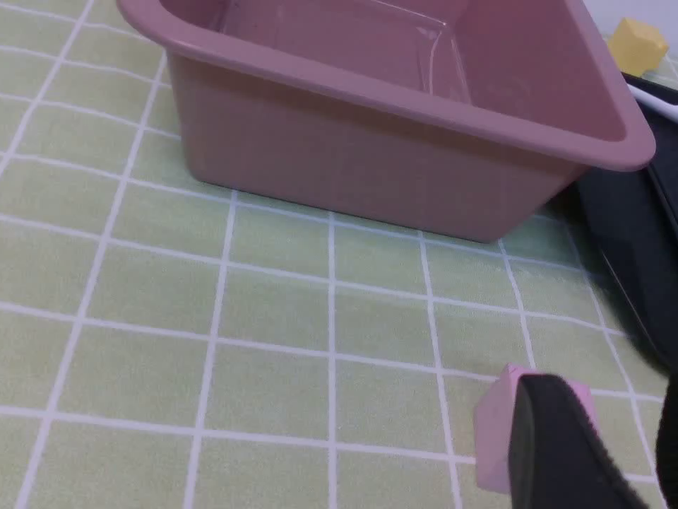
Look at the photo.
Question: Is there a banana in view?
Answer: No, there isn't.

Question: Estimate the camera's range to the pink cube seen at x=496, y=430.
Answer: around 239 millimetres

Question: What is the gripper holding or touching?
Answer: The gripper is at a small pink block, though a firm grip isn't clear.

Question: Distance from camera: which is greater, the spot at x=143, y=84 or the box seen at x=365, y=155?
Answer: the spot at x=143, y=84

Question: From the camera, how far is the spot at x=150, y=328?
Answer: around 246 millimetres

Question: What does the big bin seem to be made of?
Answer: Plastic

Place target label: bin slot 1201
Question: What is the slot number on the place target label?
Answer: 1201

